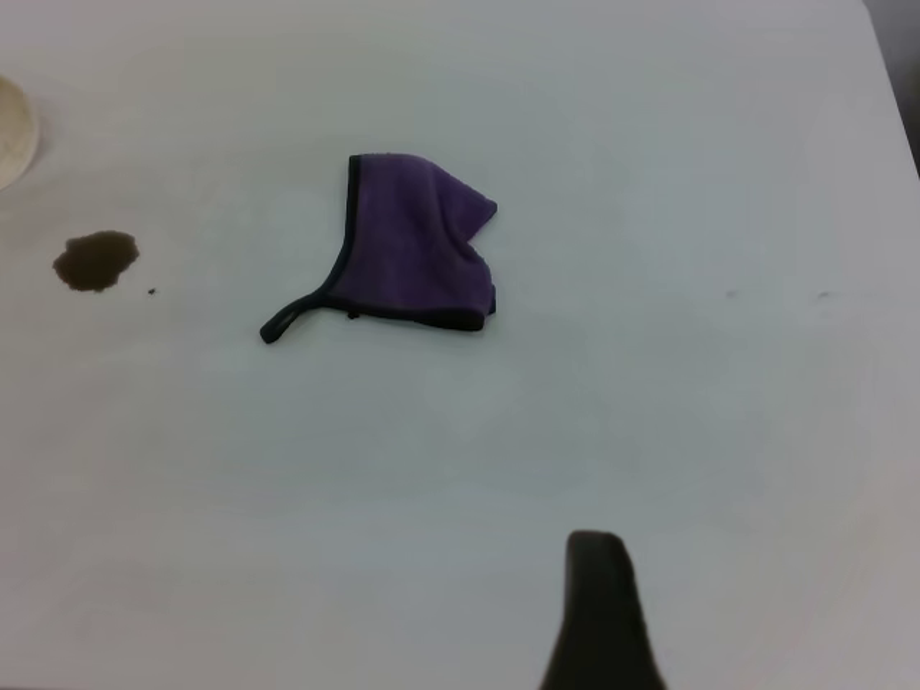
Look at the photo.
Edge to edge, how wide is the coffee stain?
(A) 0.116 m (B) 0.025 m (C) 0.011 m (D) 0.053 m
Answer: D
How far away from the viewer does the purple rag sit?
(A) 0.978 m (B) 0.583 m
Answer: B
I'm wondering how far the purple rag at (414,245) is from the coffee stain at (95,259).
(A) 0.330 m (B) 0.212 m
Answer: B
